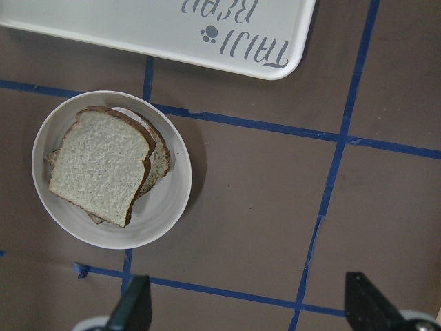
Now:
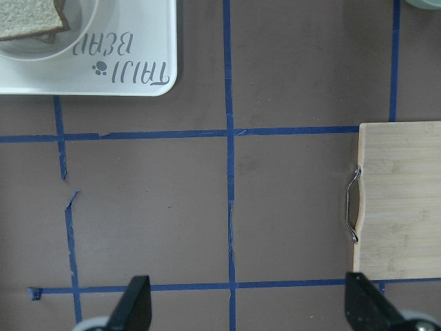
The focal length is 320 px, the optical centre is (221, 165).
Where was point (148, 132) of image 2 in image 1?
[247, 120]
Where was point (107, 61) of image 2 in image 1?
[220, 27]
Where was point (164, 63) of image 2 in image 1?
[286, 42]
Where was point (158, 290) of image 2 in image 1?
[215, 294]
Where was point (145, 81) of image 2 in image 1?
[259, 59]
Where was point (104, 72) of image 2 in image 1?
[213, 40]
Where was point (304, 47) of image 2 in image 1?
out of view
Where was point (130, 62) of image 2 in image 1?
[247, 33]
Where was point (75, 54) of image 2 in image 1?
[184, 11]
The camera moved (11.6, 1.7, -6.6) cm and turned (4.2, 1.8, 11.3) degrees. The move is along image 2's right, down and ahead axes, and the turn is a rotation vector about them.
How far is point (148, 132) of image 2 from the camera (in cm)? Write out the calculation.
In image 1: (247, 120)
Lens distortion: small
Corrected for the turn = (247, 120) rotated by (-4.2, -1.8, -11.3) degrees = (230, 140)
Shift in x = 230 − 148 = 82 px
Pixels from centre = 230 − 221 = 9 px
Depth = (focal length × move right − pixels from centre × move ahead) ÷ shift = (320 × 11.6 − 9 × (-6.6)) ÷ 82 = (3712 − (-59.4)) ÷ 82 = 3771.4 ÷ 82 = 46.0 cm
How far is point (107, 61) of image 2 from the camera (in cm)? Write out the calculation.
In image 1: (220, 27)
Lens distortion: small
Corrected for the turn = (220, 27) rotated by (-4.2, -1.8, -11.3) degrees = (186, 57)
Shift in x = 186 − 107 = 79 px
Pixels from centre = 186 − 221 = -35 px
Depth = (focal length × move right − pixels from centre × move ahead) ÷ shift = (320 × 11.6 − (-35) × (-6.6)) ÷ 79 = (3712 − 231) ÷ 79 = 3481 ÷ 79 = 44.1 cm
